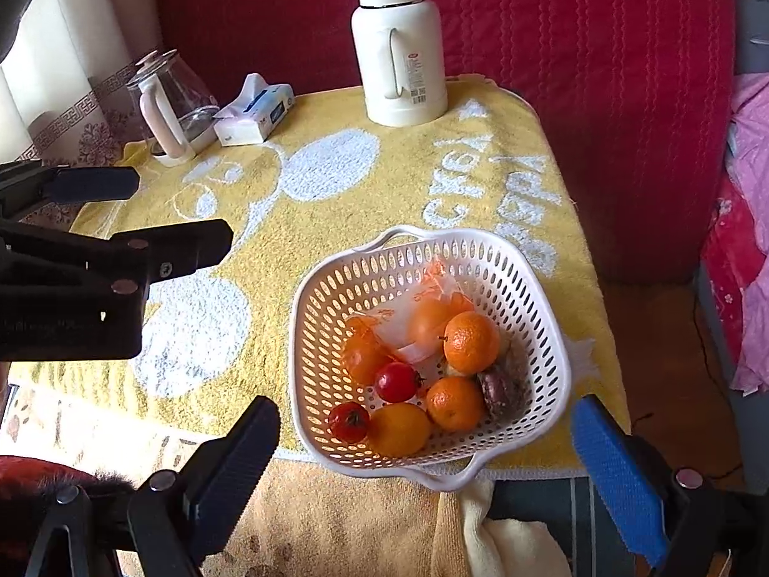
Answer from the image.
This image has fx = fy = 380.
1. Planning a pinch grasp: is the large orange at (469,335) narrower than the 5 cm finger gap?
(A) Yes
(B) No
A
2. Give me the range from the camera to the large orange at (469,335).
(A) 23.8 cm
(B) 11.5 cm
A
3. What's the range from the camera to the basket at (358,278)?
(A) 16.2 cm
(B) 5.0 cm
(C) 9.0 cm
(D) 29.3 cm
D
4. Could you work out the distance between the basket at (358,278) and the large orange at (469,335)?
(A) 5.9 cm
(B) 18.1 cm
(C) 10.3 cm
C
